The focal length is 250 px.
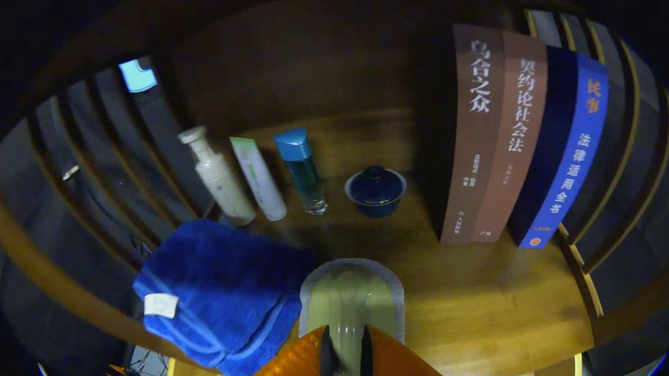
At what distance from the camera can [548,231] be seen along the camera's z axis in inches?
7.83

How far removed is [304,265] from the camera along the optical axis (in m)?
0.233

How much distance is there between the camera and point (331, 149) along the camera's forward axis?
0.379 meters

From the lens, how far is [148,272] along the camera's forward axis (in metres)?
0.206

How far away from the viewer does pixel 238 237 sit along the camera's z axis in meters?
0.252

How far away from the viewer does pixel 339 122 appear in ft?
1.139

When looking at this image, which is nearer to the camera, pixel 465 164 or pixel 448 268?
pixel 465 164

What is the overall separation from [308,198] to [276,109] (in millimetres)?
155

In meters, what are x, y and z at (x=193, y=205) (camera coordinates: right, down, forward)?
(-0.223, 0.023, 0.352)

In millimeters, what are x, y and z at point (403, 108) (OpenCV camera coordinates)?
(91, -128, 318)

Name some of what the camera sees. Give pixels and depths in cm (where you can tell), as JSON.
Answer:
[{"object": "folded blue towel", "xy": [221, 292], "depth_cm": 19.5}, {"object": "wooden countertop", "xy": [479, 295], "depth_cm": 19.7}, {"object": "white-and-green tube", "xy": [259, 180], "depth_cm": 30.9}, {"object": "white bottle", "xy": [217, 174], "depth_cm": 30.7}, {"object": "blue-capped clear bottle", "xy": [303, 171]}, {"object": "pale green flat tube", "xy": [352, 302]}]

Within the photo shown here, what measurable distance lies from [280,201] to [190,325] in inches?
8.62

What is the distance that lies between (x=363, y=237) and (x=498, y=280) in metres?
0.171

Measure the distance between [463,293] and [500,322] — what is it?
55 mm

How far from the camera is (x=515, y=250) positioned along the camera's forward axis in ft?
0.754

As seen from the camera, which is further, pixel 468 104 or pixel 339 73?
pixel 339 73

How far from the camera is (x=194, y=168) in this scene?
365 mm
